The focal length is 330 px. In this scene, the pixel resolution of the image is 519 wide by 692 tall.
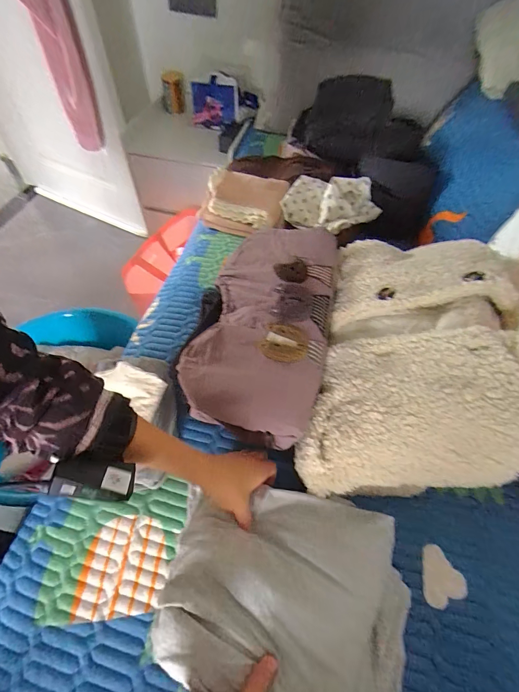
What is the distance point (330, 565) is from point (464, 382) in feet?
0.849

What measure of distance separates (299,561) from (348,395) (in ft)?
0.666

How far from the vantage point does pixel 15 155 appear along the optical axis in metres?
1.528

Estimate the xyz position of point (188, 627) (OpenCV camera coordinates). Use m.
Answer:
(-0.075, 0.295, 0.341)

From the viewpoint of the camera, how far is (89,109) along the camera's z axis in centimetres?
109.7

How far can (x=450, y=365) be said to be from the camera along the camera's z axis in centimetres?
38.8

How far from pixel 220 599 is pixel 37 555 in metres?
0.272

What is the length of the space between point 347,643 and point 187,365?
1.167ft

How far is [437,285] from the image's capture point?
453 mm

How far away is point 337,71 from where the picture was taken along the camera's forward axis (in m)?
1.117

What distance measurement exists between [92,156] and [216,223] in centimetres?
83.3

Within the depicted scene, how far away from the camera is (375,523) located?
405 millimetres

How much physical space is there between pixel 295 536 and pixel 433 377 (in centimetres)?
25.3

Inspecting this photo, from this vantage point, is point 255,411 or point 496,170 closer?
point 255,411

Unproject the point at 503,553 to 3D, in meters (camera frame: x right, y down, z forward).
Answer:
(0.323, 0.274, 0.431)

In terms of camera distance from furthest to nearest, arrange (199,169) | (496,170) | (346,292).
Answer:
(199,169) > (496,170) > (346,292)

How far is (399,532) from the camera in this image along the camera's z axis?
44.0 centimetres

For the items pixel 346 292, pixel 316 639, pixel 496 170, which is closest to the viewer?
pixel 316 639

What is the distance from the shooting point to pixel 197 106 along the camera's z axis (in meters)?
1.167

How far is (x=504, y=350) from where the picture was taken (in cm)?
37.4

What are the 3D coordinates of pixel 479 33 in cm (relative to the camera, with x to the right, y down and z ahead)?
(58.7, -83.2, 86.7)

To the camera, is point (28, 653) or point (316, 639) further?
point (28, 653)

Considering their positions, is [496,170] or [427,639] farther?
[496,170]
